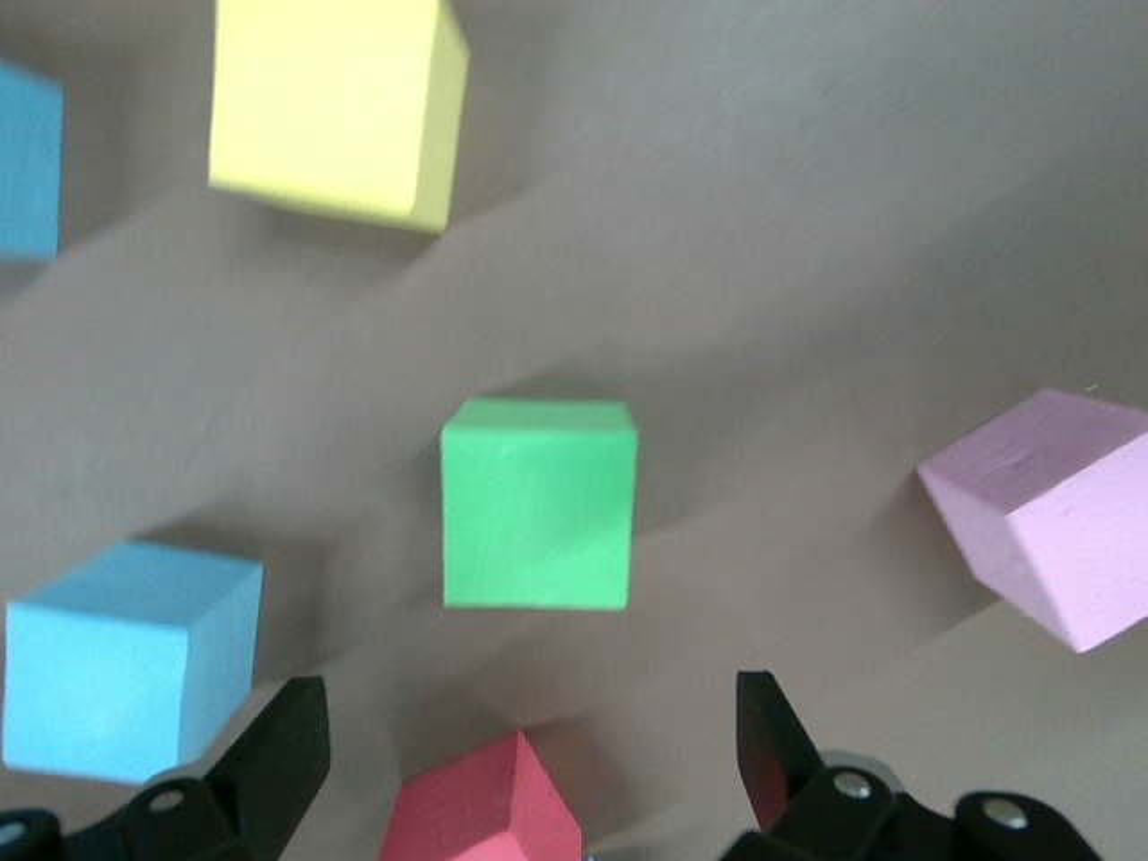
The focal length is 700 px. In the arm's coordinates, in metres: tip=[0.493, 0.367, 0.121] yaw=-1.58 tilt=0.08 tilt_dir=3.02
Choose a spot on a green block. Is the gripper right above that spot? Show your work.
Green block: at (537, 501)
Spot straight below the gripper: (544, 577)
Gap right in the image ~ -0.002 m
Gap up in the image ~ 0.026 m
Image right, in the arm's axes = (cos(yaw), sin(yaw)) = (cos(-1.58), sin(-1.58)) = (-0.009, -1.000)
Image up, in the arm's axes = (-sin(yaw), cos(yaw)) = (1.000, -0.009)
Move = gap right * image right + gap up * image up = -0.002 * (-0.009, -1.000) + 0.026 * (1.000, -0.009) = (0.026, 0.002) m
Target = tip + move = (0.493, 0.367) + (0.026, 0.002) = (0.519, 0.369) m
Distance to move = sqrt(0.026**2 + 0.002**2) = 0.026 m
Lined up (within 0.02 m)? 0.026 >= 0.02, so no
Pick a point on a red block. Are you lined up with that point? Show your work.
Red block: at (485, 800)
Spot straight below the gripper: (544, 577)
Gap right in the image ~ -0.026 m
Gap up in the image ~ -0.101 m
Image right, in the arm's axes = (cos(yaw), sin(yaw)) = (cos(-1.58), sin(-1.58)) = (-0.009, -1.000)
Image up, in the arm's axes = (-sin(yaw), cos(yaw)) = (1.000, -0.009)
Move = gap right * image right + gap up * image up = -0.026 * (-0.009, -1.000) + (-0.101) * (1.000, -0.009) = (-0.101, 0.027) m
Target = tip + move = (0.493, 0.367) + (-0.101, 0.027) = (0.392, 0.394) m
Distance to move = sqrt((-0.101)**2 + 0.027**2) = 0.105 m
Lined up (within 0.02 m)? 0.105 >= 0.02, so no
